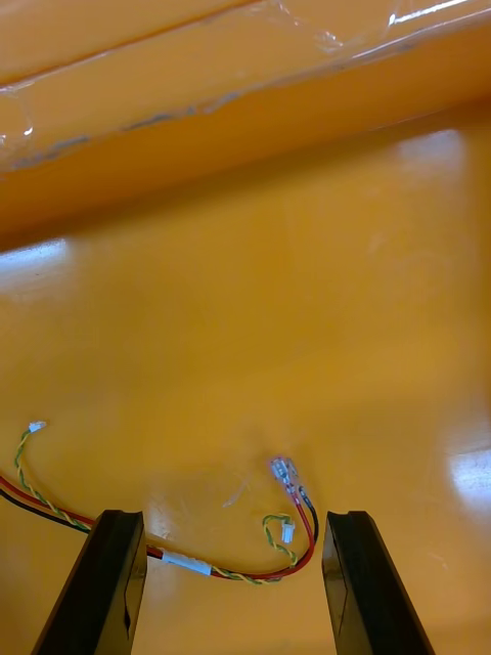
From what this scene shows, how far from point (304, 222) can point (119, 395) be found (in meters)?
0.105

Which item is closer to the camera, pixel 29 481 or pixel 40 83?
pixel 40 83

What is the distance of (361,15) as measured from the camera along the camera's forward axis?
0.080 m

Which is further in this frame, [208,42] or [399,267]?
[399,267]

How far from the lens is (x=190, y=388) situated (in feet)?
0.560

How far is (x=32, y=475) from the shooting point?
18.7 cm

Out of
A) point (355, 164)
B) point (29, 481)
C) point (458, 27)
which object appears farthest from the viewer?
point (29, 481)

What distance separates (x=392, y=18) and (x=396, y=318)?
10.2 cm

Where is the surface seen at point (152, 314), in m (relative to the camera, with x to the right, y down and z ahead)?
(-0.034, -0.005, 0.164)

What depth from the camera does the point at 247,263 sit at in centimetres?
15.7

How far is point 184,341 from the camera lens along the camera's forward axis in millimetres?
166

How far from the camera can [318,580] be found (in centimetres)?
19.0

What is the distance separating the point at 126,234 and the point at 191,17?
0.087 metres

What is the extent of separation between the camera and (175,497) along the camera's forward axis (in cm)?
18.4

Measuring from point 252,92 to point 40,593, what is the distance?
0.799 ft

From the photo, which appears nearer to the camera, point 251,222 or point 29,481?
point 251,222

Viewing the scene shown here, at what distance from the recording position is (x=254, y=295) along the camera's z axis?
0.159 metres

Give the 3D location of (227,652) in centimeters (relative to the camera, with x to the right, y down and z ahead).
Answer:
(-0.5, 16.7, 20.4)

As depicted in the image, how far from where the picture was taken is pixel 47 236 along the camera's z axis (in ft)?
0.523

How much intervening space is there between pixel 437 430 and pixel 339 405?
4.3 centimetres

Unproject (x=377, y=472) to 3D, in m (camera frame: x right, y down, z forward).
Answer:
(0.061, 0.063, 0.175)

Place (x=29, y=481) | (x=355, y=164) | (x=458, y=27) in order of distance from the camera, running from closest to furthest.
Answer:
(x=458, y=27), (x=355, y=164), (x=29, y=481)

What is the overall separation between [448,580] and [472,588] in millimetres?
12
